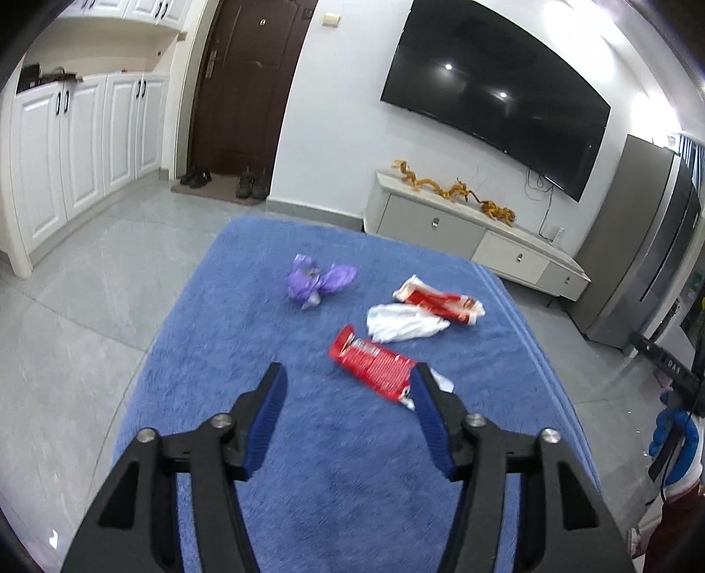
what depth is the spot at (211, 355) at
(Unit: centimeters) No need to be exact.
25 centimeters.
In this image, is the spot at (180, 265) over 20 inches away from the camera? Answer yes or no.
Yes.
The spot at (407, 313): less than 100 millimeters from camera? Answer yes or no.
No.
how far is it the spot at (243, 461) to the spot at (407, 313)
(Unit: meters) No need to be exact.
0.32 meters.
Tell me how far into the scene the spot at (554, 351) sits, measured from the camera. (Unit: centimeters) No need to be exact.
127 centimeters.
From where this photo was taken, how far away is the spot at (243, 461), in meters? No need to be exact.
0.06 meters.
